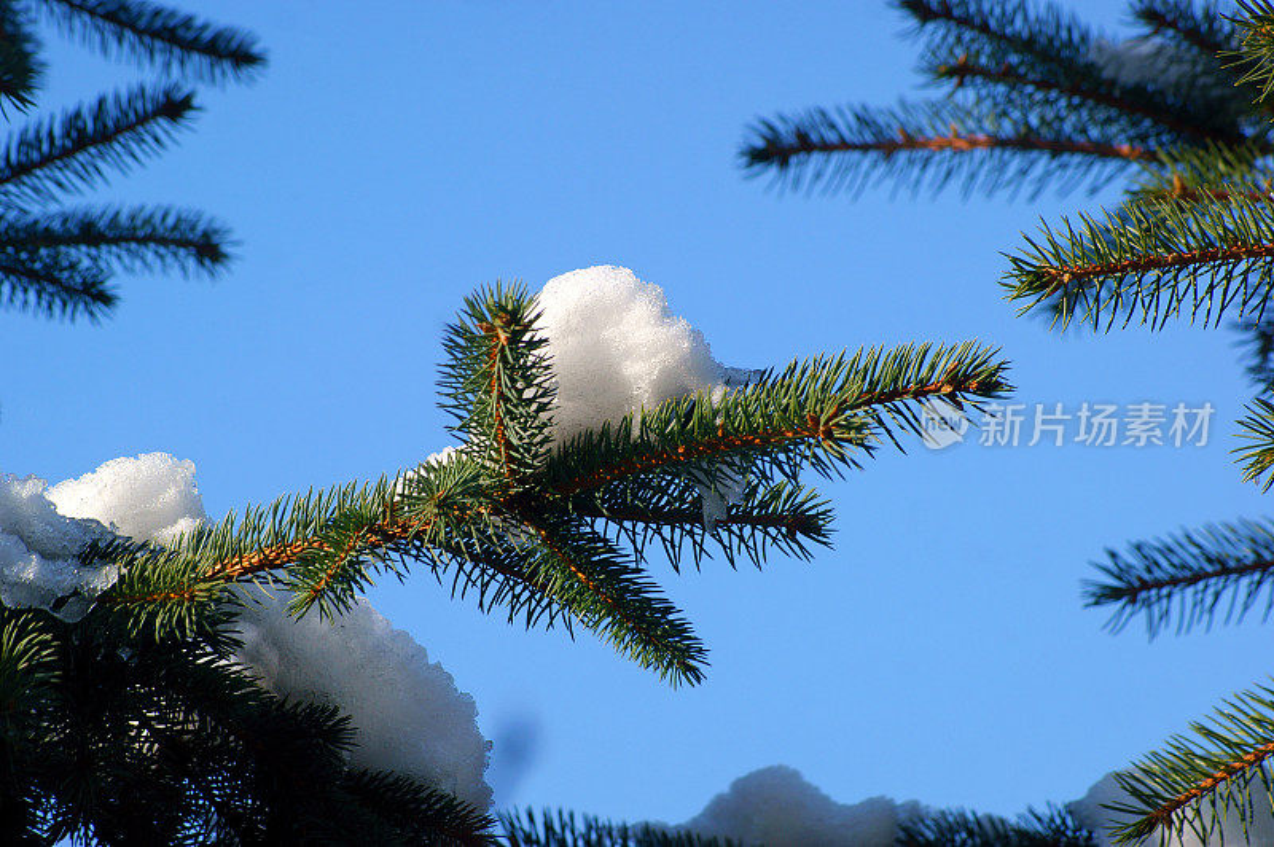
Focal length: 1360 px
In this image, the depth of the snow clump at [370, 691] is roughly 56.6 centimetres.
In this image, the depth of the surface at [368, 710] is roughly 56.6 centimetres.
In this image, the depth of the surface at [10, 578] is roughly 49.3 centimetres.
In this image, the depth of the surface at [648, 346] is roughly 49.6 centimetres.
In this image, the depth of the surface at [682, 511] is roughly 51.3 centimetres.
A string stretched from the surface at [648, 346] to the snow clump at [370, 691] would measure 19.4 centimetres.
